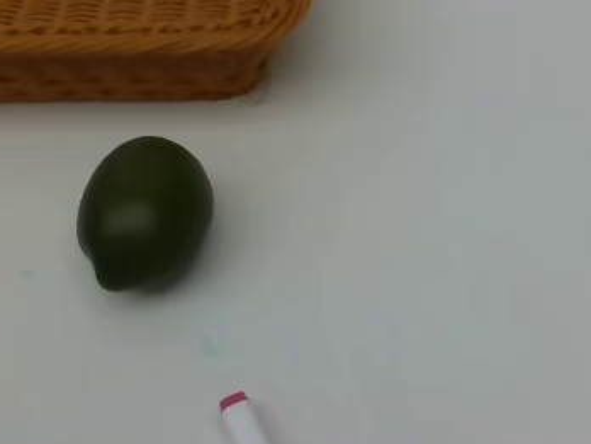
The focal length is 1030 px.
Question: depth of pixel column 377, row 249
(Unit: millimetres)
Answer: Roughly 481 millimetres from the viewpoint.

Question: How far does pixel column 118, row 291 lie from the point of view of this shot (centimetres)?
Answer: That's 45.2 centimetres.

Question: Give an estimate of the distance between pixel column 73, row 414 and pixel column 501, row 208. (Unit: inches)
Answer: Estimated: 8.6 inches.

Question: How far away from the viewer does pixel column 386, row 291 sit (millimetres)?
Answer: 465 millimetres.

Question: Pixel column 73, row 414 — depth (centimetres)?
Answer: Pixel column 73, row 414 sits about 43.1 centimetres away.

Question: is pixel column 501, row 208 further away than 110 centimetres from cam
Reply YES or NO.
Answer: NO

